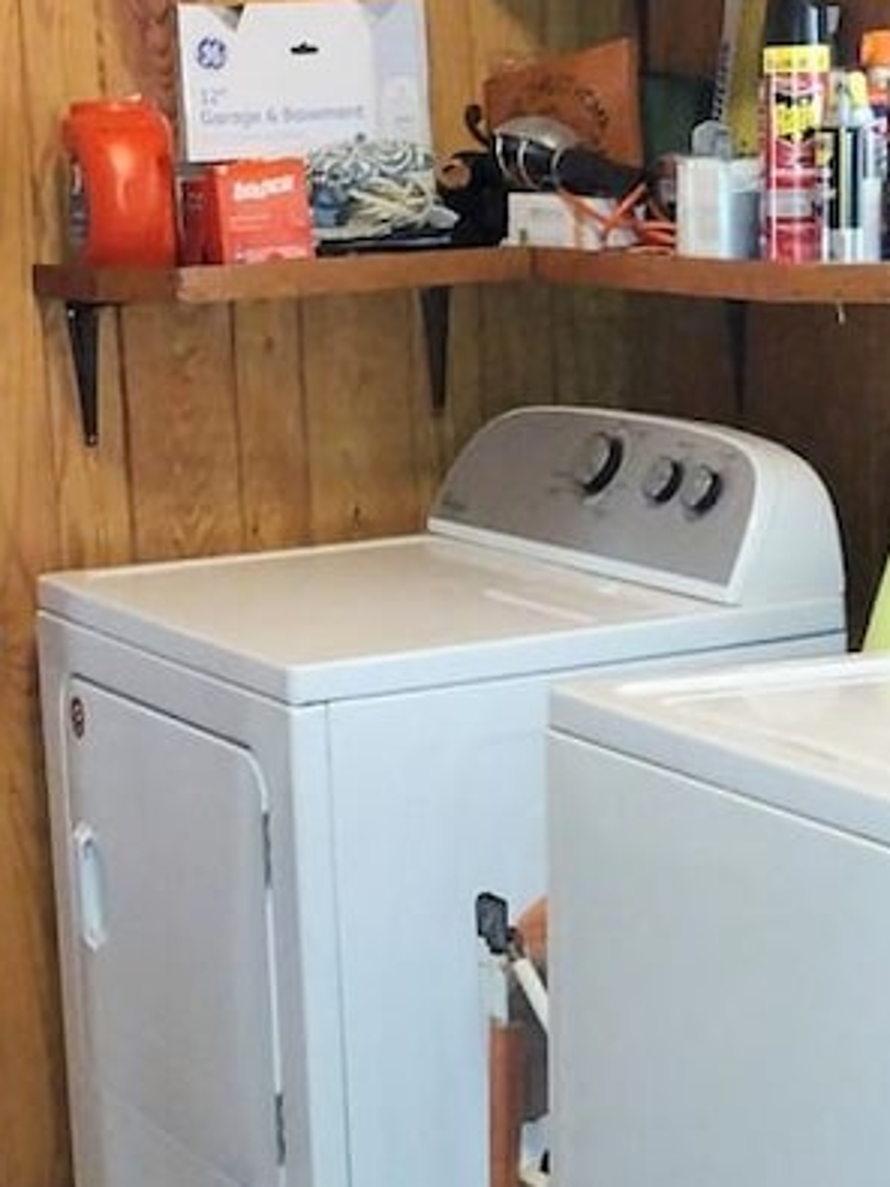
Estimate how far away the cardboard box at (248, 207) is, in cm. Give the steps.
Edge pixels: (181, 213), (312, 213)
Actual size ≈ 14.6 cm
Size in the image = 312 - 181 = 131 px
Focal length ≈ 3160 px
Distance from the camera = focal length * actual size / size in the image = 3160 * 14.6 / 131 = 352.2 cm
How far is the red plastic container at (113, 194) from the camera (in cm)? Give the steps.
Edge pixels: (115, 98), (125, 270)
Actual size ≈ 19.1 cm
Size in the image = sqrt((125 - 115)^2 + (270 - 98)^2) = 172 px
Distance from the camera = focal length * actual size / size in the image = 3160 * 19.1 / 172 = 350.9 cm
